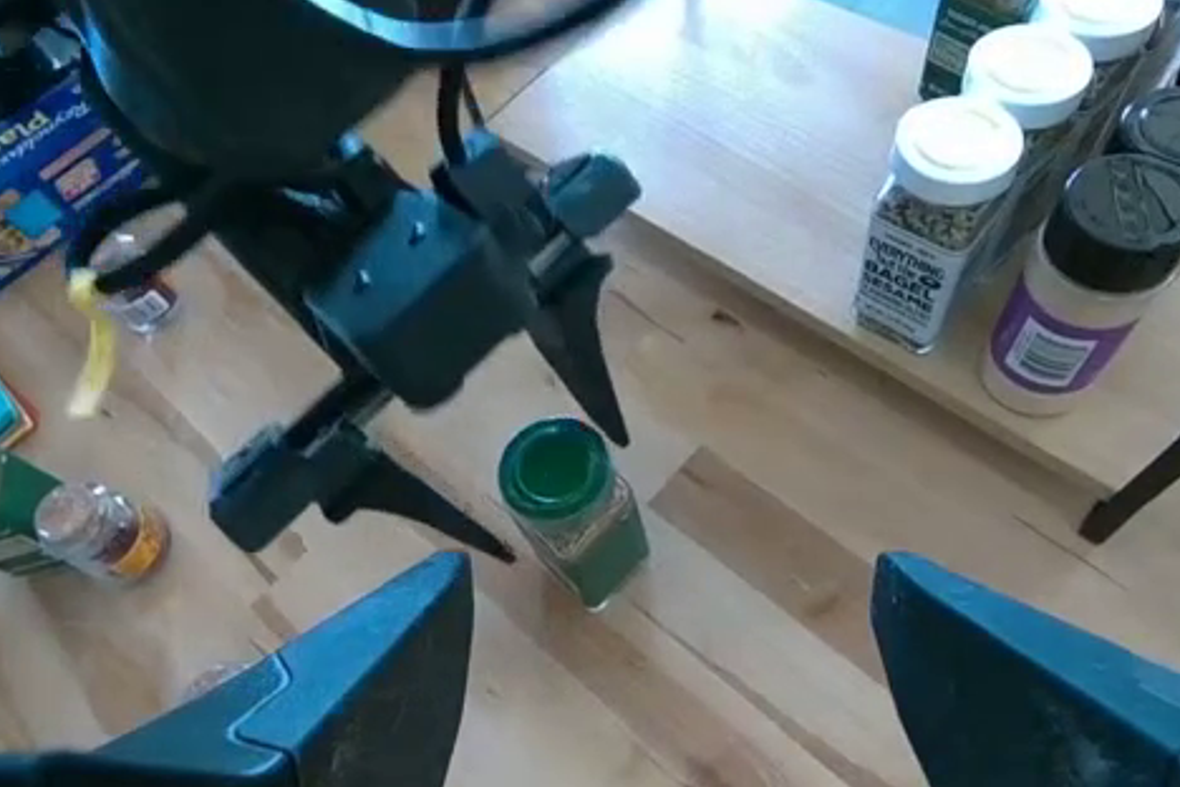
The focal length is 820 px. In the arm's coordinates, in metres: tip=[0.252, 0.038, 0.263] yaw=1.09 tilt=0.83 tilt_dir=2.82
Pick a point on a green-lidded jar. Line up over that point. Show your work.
Green-lidded jar: pixel (566, 490)
Where the gripper would land: (730, 766)
Gap right in the picture ≈ -0.054 m
Gap up in the picture ≈ 0.090 m
Picture right, in the arm's axes = (cos(yaw), sin(yaw)) = (cos(1.09), sin(1.09)) = (0.462, 0.887)
Picture up, in the arm's axes = (-sin(yaw), cos(yaw)) = (-0.887, 0.462)
Move = gap right × picture right + gap up × picture up = -0.054 × (0.462, 0.887) + 0.090 × (-0.887, 0.462) = (-0.105, -0.006) m
Goal = tip + move = (0.252, 0.038) + (-0.105, -0.006) = (0.147, 0.032) m
Length of the move = √((-0.105)² + (-0.006)²) = 0.105 m
Lined up before moving (within 0.02 m)? 0.105 ≥ 0.02, so no
